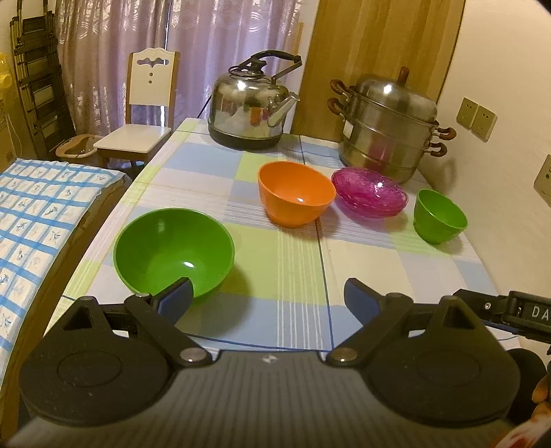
For pixel <134, 89> and the steel kettle, whose distance to the camera is larger?
Answer: pixel <134, 89>
Locate a curtain and estimate the distance from the camera (centimeters).
Answer: <138, 41>, 124.1cm
Where in the image do you see a tiered steamer pot, and how far from the camera (in centimeters)?
Answer: <389, 128>, 57.4cm
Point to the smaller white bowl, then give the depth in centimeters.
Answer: no smaller white bowl visible
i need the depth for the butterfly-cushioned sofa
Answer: butterfly-cushioned sofa not found
Estimate the camera's range to the large green bowl.
Answer: roughly 35.6cm
